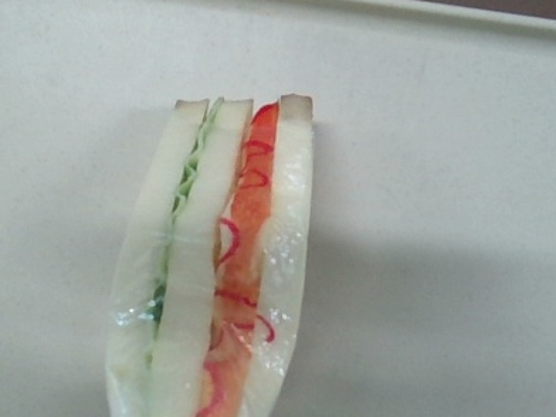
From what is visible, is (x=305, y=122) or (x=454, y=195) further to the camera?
(x=454, y=195)

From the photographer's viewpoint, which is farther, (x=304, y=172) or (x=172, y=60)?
(x=172, y=60)

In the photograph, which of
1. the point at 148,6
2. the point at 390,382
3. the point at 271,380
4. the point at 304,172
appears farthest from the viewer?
the point at 390,382

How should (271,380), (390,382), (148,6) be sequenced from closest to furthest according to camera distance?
(271,380), (148,6), (390,382)

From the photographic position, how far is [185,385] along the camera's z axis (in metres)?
0.119

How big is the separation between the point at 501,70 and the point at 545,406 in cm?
13.9

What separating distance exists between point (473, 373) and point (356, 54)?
0.452 feet

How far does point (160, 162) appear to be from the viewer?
0.521 ft

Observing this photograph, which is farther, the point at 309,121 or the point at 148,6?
the point at 148,6

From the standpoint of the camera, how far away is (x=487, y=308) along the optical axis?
0.747ft

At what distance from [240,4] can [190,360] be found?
0.462ft

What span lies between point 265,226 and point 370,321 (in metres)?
0.103

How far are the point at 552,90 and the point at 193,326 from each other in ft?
0.553

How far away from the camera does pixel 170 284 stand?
5.19 inches

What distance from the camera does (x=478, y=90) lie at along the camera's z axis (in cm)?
21.7

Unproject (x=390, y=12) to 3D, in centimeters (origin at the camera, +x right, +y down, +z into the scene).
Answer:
(4.0, -7.1, 20.9)

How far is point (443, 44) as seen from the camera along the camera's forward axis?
0.704ft

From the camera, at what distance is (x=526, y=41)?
216 mm

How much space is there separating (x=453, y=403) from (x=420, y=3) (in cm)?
16.0

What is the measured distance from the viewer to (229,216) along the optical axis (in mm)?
143

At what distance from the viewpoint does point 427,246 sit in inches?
8.80

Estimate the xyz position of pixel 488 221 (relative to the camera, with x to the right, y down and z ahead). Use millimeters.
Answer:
(82, 6, 223)

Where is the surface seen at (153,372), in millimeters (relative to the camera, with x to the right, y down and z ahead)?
(-28, 37, 121)
